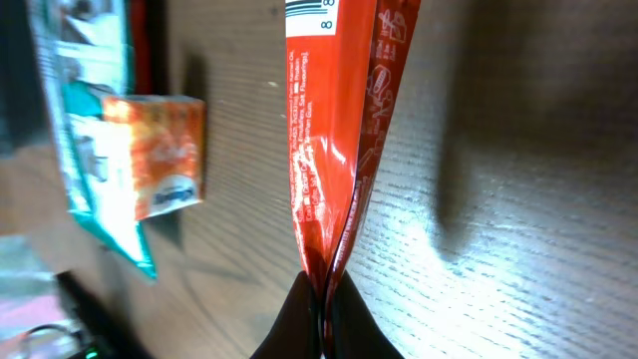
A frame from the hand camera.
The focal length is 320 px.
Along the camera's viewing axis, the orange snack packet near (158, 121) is 0.186 m out.
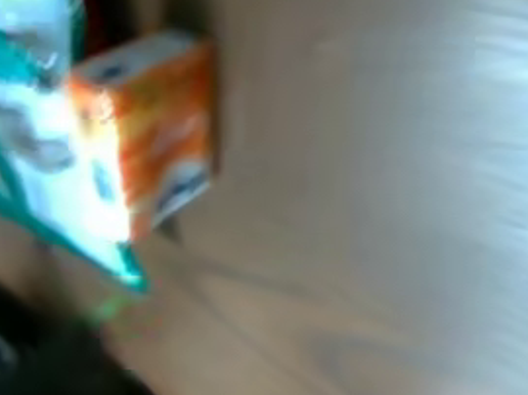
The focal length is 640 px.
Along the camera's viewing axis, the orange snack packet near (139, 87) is 0.236 m out.
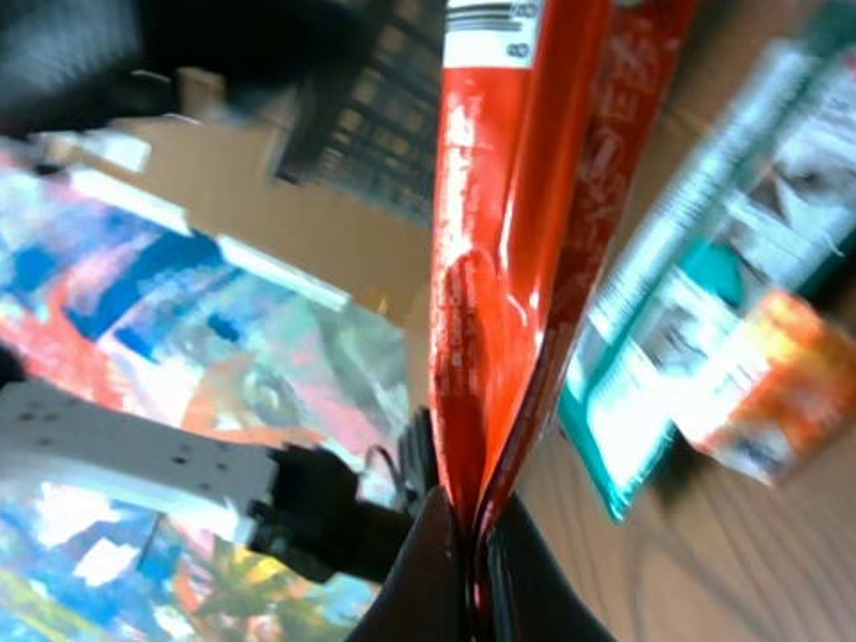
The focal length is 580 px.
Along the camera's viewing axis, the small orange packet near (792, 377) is 0.234 m out.
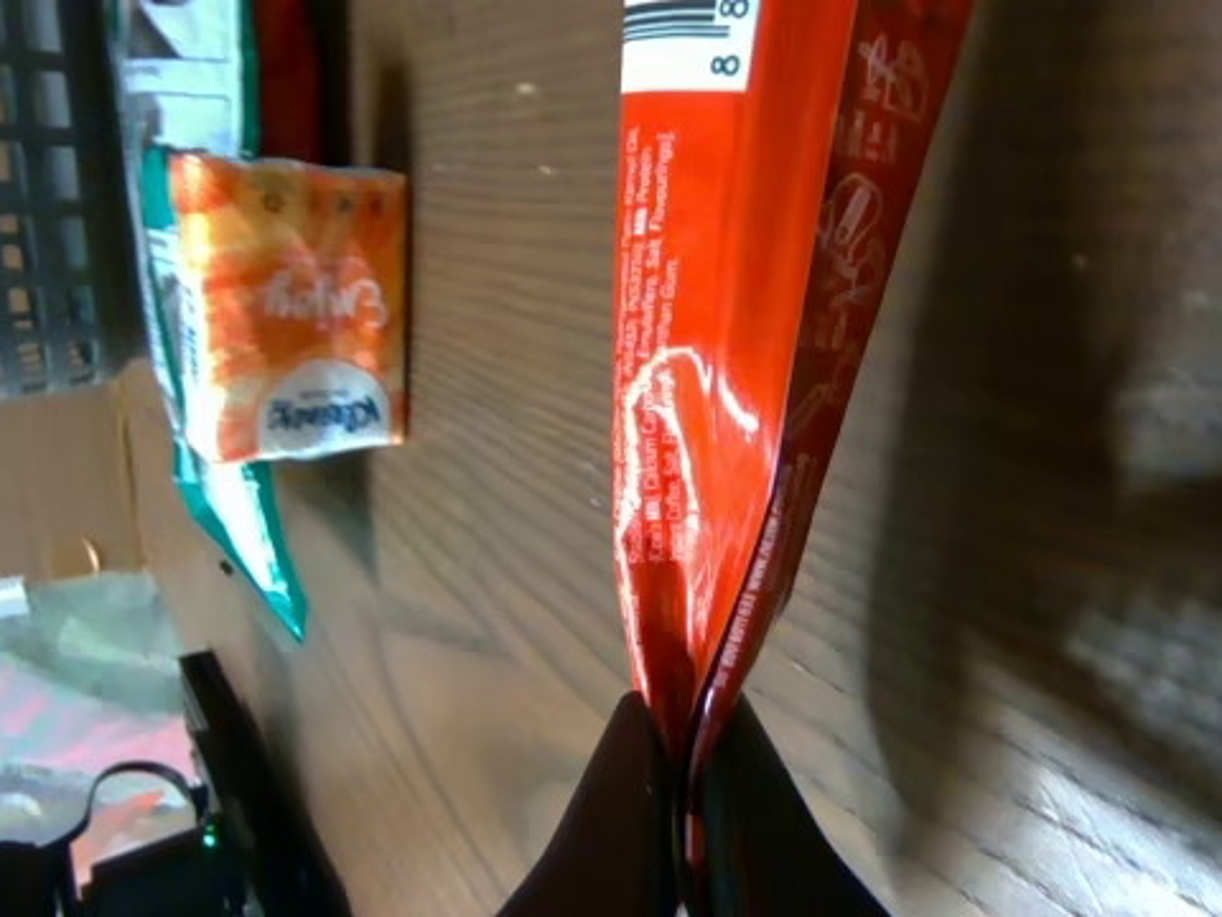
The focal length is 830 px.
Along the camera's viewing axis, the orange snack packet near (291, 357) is 0.208 m out.
